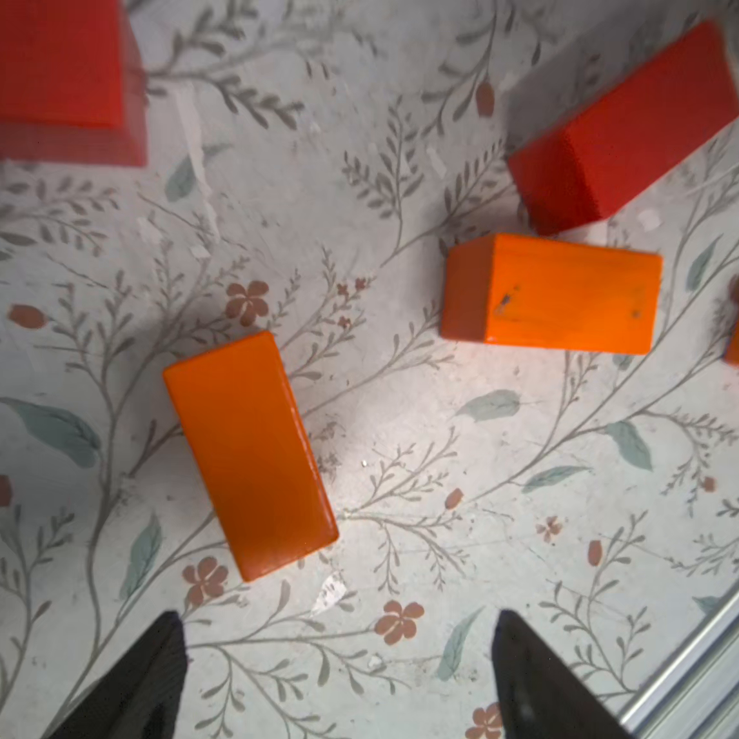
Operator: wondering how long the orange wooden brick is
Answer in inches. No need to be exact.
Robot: 2 inches
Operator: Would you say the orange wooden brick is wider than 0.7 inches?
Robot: yes
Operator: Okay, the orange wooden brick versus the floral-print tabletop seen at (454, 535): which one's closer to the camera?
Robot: the orange wooden brick
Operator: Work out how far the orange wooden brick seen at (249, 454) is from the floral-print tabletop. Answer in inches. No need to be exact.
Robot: 4 inches
